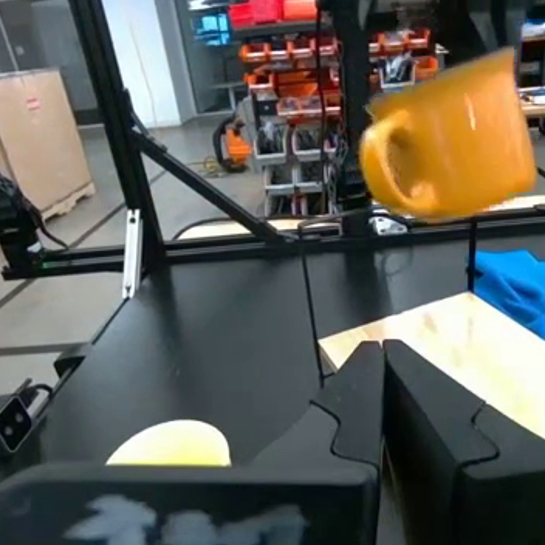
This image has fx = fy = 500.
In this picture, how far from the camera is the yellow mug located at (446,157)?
333 mm
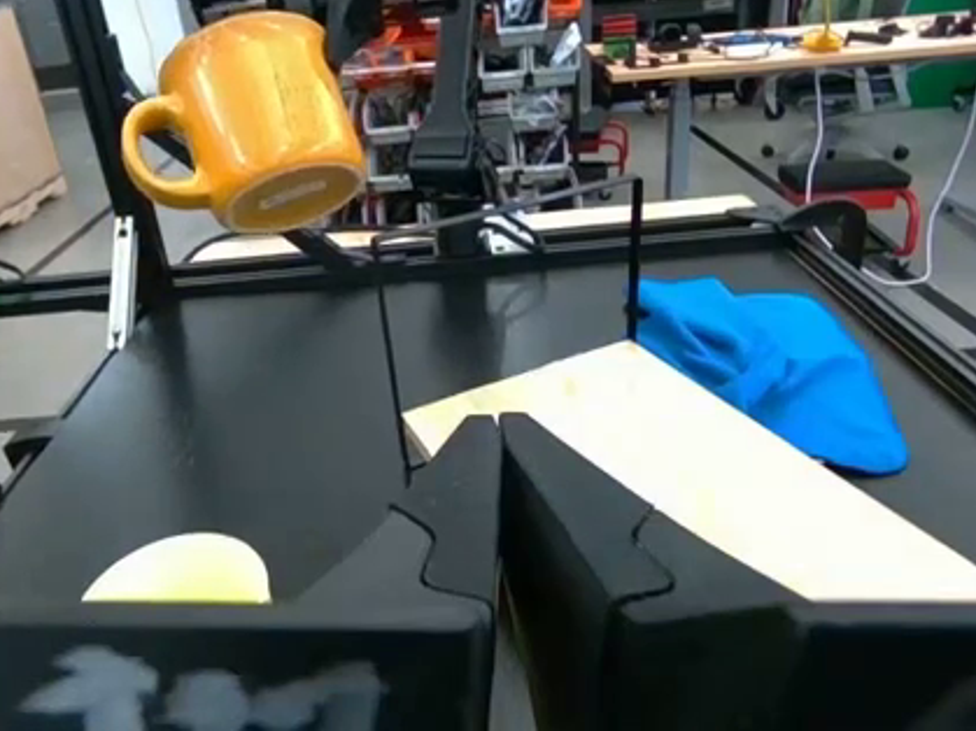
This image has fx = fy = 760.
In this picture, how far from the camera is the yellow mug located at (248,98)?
417 mm
